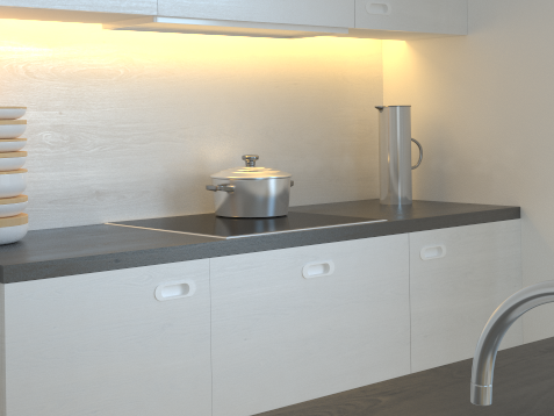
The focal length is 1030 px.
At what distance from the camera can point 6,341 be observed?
226 centimetres

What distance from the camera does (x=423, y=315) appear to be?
3.29m

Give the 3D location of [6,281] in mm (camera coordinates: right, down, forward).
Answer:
(-597, 164, 2246)

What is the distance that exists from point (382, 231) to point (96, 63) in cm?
100

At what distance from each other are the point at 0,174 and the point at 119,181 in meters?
0.64

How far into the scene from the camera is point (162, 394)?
258 cm

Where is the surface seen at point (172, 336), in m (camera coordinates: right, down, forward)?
(-0.26, 0.32, 2.59)

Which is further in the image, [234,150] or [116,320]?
[234,150]

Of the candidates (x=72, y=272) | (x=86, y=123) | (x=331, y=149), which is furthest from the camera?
(x=331, y=149)

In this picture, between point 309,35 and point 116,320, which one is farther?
point 309,35

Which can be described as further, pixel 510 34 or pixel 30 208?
pixel 510 34

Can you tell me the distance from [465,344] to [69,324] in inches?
60.2

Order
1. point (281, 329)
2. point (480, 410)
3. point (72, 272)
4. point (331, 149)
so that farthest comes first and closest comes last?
1. point (331, 149)
2. point (281, 329)
3. point (72, 272)
4. point (480, 410)

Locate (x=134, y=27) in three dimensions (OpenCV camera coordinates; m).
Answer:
(-0.42, -0.53, 2.99)

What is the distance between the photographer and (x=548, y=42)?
3.50 metres

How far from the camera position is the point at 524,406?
117cm

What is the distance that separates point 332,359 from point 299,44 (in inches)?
48.1

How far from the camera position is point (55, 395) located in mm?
2355

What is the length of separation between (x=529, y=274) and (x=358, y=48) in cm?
102

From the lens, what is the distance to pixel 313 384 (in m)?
2.95

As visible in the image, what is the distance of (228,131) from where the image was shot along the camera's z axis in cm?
347

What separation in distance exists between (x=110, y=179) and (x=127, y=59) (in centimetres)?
38

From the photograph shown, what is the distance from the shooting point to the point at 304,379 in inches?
115
